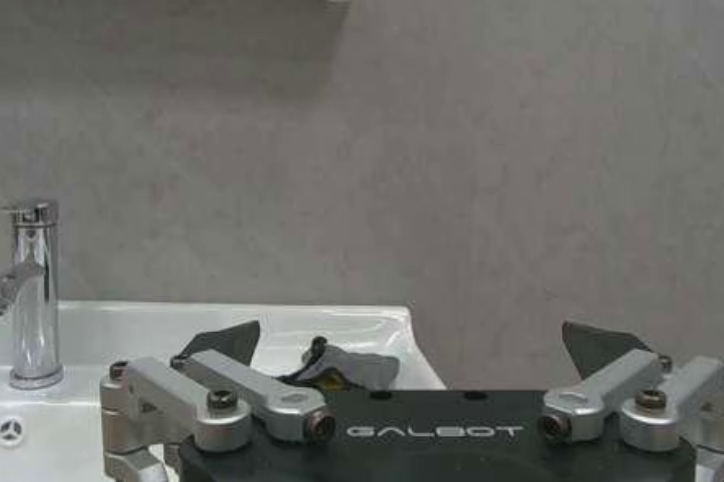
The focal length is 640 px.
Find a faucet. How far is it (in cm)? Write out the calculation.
Position in the image: (31, 366)
Edge pixels: (12, 205), (20, 388)
Apparent size = √((20 - 12)² + (388 - 205)²) = 183 px
Actual size ≈ 18.7 cm
Depth = focal length × actual size / apparent size = 640 × 18.7 / 183 = 65.4 cm
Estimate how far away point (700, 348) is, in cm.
85.2
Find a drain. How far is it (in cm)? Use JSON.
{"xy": [8, 435], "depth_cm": 59.1}
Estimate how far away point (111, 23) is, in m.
0.70
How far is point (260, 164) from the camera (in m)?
0.74
